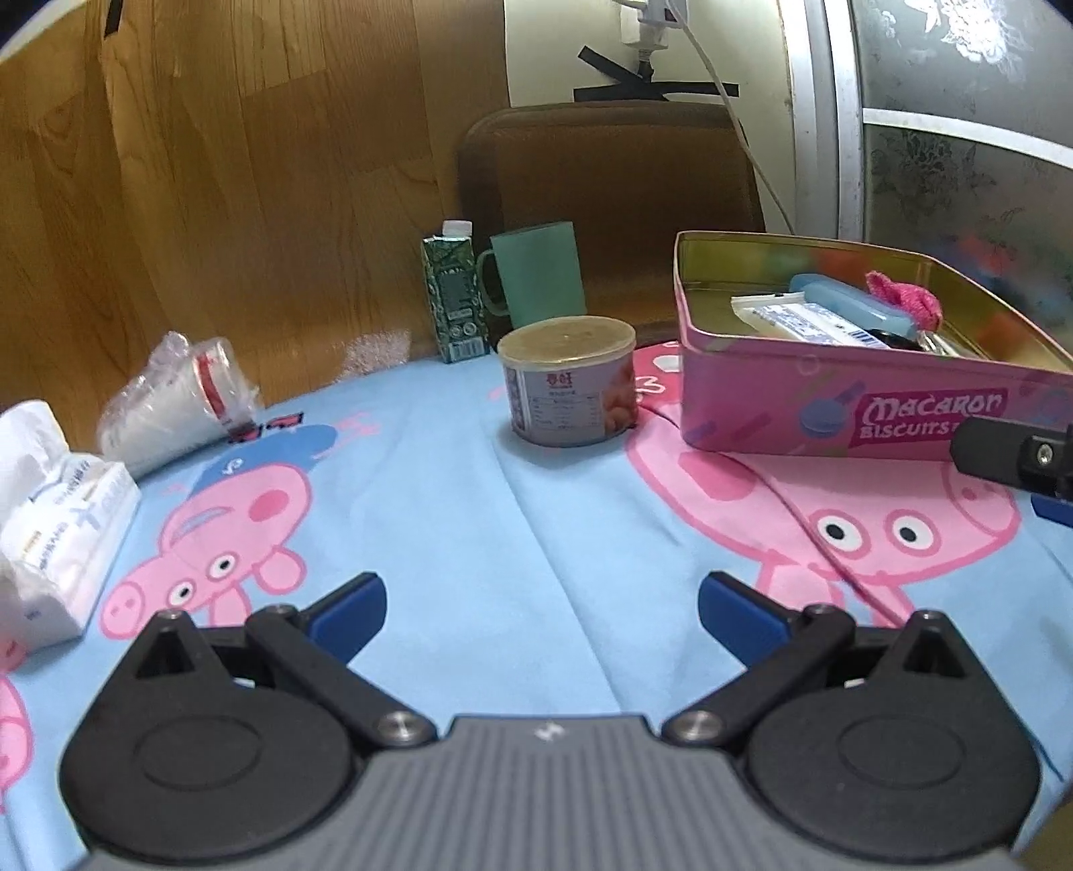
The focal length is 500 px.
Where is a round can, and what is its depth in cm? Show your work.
Pixel: (570, 382)
Edges: (506, 387), (632, 376)
Size in pixels = √((632 - 506)² + (387 - 376)²) = 126 px
True size ≈ 7.2 cm
Distance from the camera = focal length × true size / size in pixels = 500 × 7.2 / 126 = 28.6 cm
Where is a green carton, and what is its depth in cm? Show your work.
Pixel: (453, 295)
Edges: (427, 301), (480, 292)
Size in pixels = √((480 - 427)² + (301 - 292)²) = 54 px
True size ≈ 4.8 cm
Distance from the camera = focal length × true size / size in pixels = 500 × 4.8 / 54 = 44.4 cm
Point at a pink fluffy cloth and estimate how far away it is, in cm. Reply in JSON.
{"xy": [905, 295], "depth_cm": 34.2}
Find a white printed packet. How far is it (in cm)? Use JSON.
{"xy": [797, 322], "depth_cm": 29.0}
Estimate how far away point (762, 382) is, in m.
0.24
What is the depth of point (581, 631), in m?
0.18
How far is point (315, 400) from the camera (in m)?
0.41
